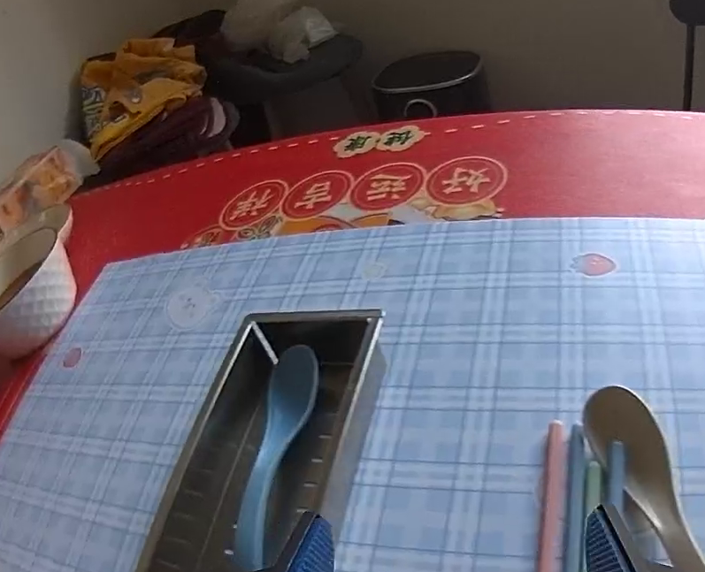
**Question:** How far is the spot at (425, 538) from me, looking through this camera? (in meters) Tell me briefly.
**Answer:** 0.243 m from the camera.

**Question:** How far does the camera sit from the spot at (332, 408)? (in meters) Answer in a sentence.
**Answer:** Its depth is about 0.323 m.

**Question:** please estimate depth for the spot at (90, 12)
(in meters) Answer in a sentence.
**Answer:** I'd estimate 0.994 m.

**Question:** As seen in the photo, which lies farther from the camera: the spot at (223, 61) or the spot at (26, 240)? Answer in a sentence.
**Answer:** The spot at (223, 61) is farther.

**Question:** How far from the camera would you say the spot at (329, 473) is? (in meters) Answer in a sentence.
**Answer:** It's about 0.245 m away.

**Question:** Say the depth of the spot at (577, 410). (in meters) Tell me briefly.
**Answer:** 0.269 m, roughly.

